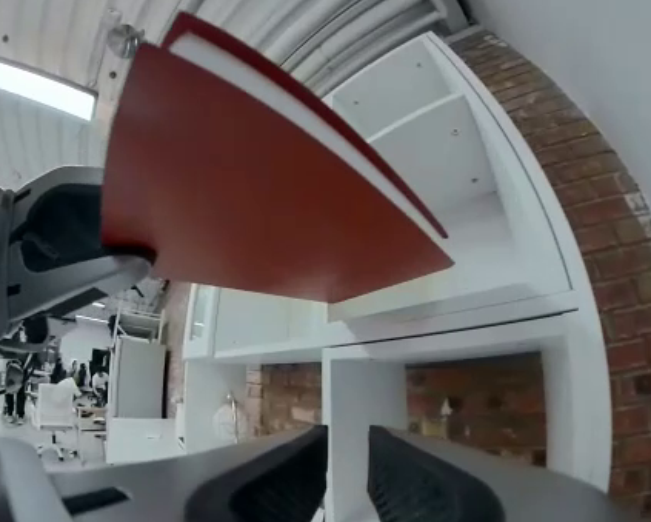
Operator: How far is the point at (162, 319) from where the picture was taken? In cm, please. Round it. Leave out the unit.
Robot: 297
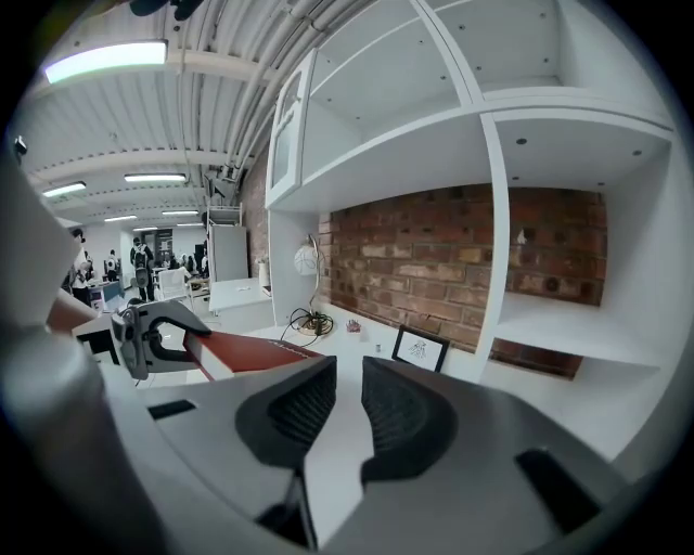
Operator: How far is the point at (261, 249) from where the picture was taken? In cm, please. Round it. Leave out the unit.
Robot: 191
